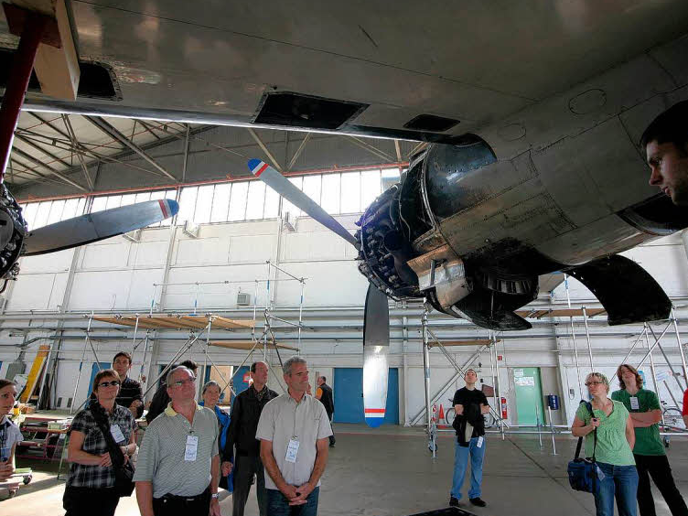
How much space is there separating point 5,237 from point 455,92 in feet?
16.3

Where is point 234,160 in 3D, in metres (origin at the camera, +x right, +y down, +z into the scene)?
(-5.36, -4.80, 20.41)

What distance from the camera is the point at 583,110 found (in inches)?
107

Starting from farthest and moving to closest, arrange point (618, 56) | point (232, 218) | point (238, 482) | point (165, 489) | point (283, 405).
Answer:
point (232, 218), point (238, 482), point (283, 405), point (165, 489), point (618, 56)

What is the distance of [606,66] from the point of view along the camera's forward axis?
2.55 meters

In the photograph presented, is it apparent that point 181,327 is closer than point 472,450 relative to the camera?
No

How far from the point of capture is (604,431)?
406cm

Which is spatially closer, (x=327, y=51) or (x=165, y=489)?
(x=327, y=51)

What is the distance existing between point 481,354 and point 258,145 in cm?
1369

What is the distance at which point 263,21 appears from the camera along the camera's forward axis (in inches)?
85.8

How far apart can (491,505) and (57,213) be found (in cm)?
2394

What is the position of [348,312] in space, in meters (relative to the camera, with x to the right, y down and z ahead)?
(0.17, 2.24, 17.46)

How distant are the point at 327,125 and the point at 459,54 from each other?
1102 mm

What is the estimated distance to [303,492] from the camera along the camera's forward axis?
136 inches

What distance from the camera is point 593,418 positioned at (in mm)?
4153

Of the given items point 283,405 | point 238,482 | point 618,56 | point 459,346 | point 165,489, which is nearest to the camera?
point 618,56

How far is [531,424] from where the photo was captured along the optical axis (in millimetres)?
15436

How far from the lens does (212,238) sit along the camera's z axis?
20108mm

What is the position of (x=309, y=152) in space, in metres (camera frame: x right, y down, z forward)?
(-1.61, -4.98, 19.47)

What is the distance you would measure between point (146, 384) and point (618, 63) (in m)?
20.5

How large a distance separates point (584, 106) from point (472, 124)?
0.78m

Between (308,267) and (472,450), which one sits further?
(308,267)

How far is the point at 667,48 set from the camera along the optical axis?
2361 mm
